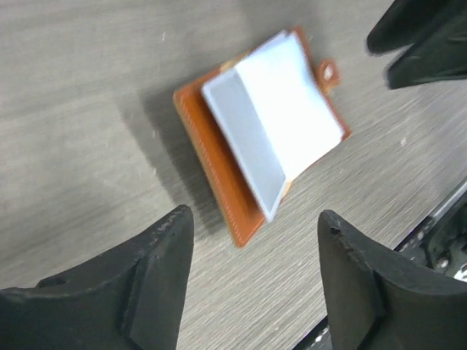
how far left-right is the card holder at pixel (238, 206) relative to the hand
In meters, please. Answer: Looks like 0.011 m left.
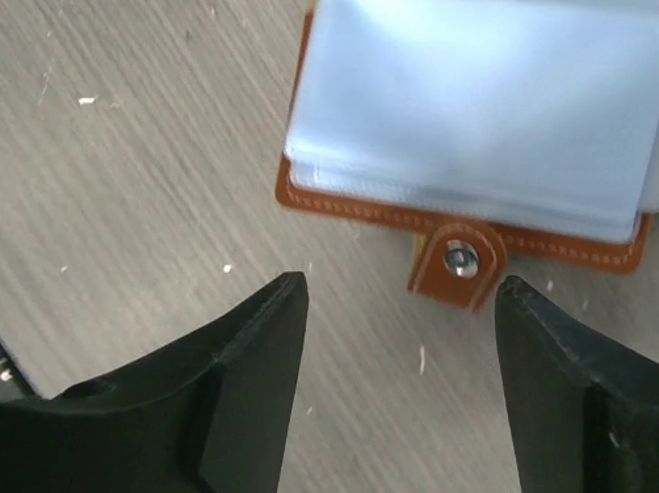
how far left-right is the brown card holder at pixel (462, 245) relative to the hand
In meters, please. Answer: Looks like 0.017 m right.
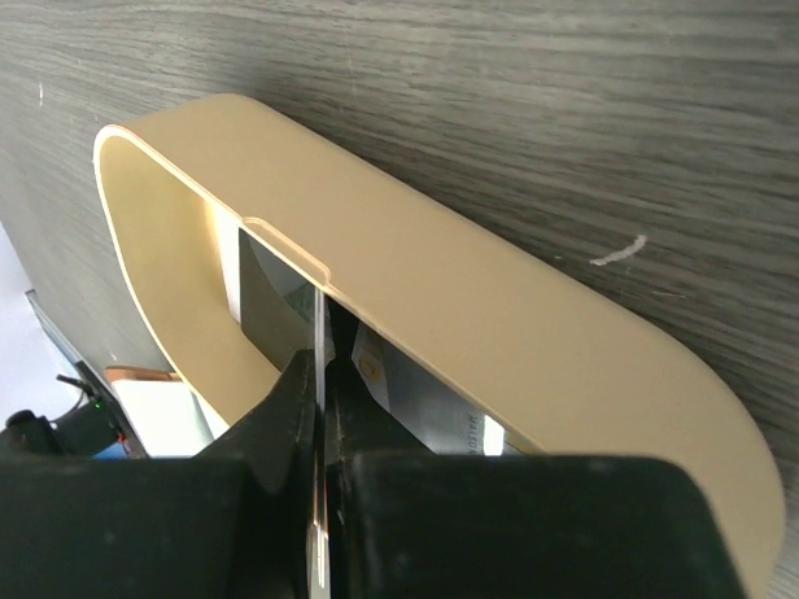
how far left-right is the oval tan tray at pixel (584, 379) relative to the hand
In meters, please. Answer: Looks like 0.043 m right.
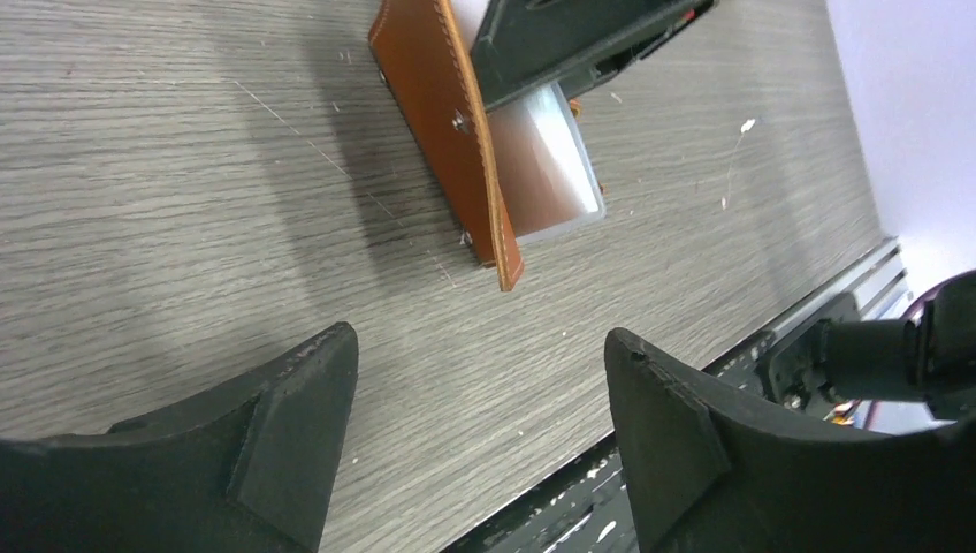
how far left-right is the brown leather wallet relative to the hand
In meters, please. Answer: Looks like 0.023 m left.
